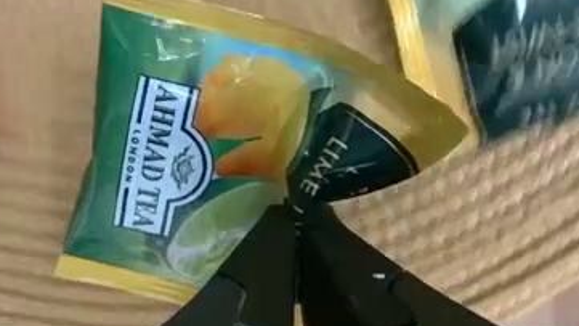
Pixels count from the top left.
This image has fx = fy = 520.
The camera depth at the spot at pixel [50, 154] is 11.3 cm.
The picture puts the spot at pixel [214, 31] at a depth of 9.4 cm.
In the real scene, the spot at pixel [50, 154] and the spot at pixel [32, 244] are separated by 2.1 cm, point to point.
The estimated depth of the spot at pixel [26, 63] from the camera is 11.0 cm.
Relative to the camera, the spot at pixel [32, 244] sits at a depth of 11.5 cm.
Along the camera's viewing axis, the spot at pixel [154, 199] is 10.1 cm out.
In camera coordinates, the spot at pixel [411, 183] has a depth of 12.0 cm.
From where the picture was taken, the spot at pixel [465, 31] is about 11.2 cm away.
